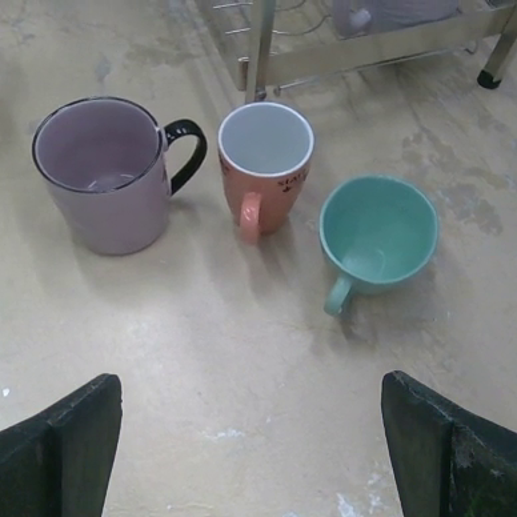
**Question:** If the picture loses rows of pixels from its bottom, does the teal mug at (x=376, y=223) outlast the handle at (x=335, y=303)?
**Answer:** yes

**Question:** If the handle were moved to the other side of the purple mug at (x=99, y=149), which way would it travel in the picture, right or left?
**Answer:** left

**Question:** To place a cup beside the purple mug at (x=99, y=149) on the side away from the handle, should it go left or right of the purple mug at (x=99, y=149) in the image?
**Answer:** left

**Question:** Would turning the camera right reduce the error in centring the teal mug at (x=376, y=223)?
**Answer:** yes

